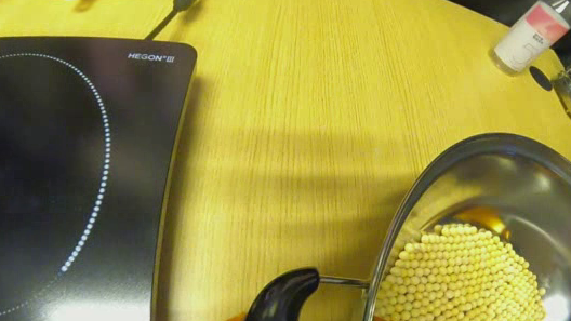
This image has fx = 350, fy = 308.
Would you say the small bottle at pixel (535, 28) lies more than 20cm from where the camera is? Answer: Yep
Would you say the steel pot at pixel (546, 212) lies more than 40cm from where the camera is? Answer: Nope
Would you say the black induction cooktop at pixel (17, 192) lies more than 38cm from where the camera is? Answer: Nope
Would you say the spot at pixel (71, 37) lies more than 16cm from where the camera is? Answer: Yep
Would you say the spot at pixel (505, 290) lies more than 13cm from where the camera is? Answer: Yep
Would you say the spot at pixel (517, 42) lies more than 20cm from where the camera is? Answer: Yep
